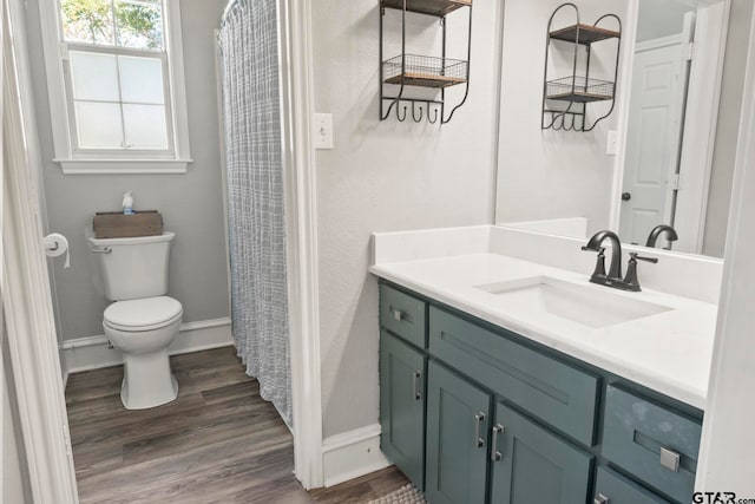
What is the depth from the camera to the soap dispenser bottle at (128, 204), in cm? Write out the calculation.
Opposite edges: (127, 191), (127, 214)
Actual span across the line of sight ≈ 13.3 cm
Apparent span = 214 − 191 = 23 px
Focal length ≈ 460 px
Depth = focal length × actual span ÷ apparent span = 460 × 13.3 ÷ 23 = 266.0 cm
